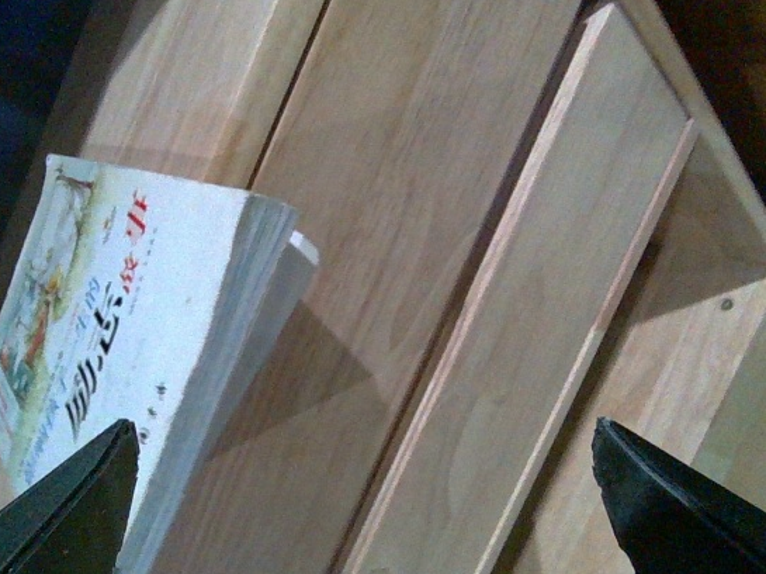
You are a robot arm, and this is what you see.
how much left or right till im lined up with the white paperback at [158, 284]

left: 5.9 cm

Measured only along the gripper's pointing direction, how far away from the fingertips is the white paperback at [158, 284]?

8.5 cm

